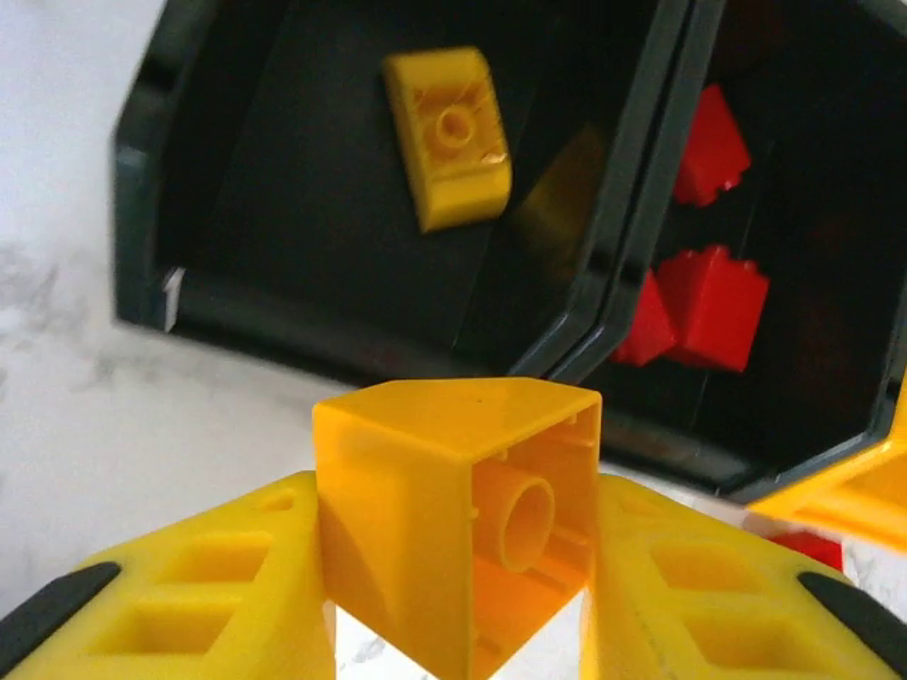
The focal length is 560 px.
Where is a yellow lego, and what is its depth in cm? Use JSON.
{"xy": [440, 91], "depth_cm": 19.2}
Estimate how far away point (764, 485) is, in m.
0.21
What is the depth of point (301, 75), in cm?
19.8
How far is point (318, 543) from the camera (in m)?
0.07
